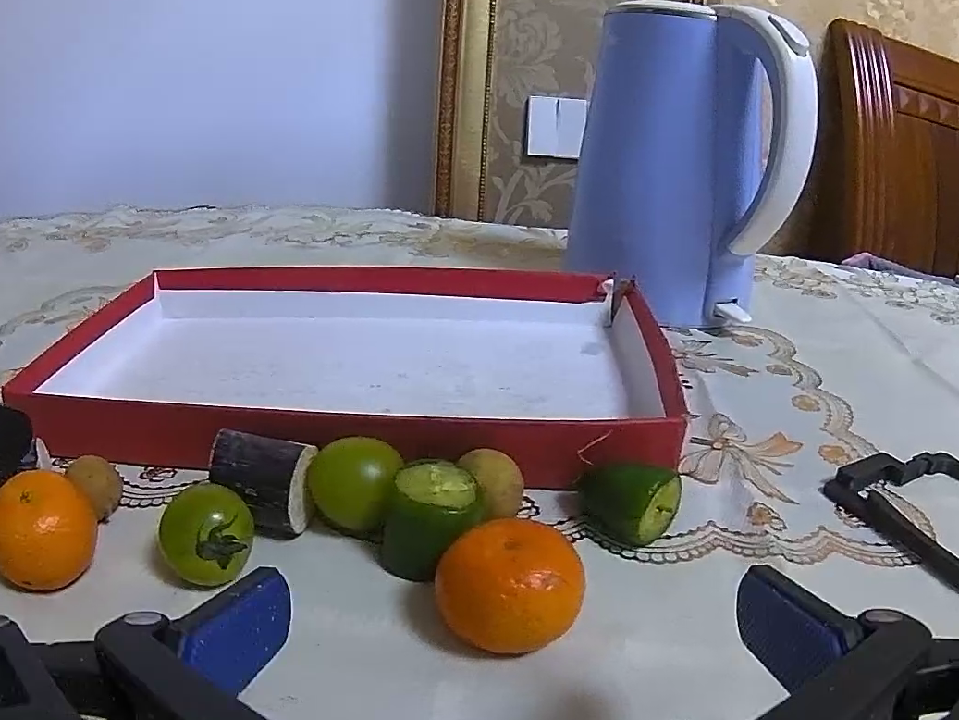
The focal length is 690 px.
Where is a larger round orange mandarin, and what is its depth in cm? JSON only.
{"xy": [510, 583], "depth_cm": 19.4}
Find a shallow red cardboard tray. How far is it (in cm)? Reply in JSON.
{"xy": [438, 362], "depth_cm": 39.1}
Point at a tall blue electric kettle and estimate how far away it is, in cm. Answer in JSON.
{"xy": [680, 199], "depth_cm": 44.8}
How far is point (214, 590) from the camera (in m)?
0.21
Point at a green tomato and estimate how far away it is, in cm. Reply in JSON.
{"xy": [207, 528], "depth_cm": 20.7}
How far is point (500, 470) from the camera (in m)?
0.25
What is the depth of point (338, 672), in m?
0.19
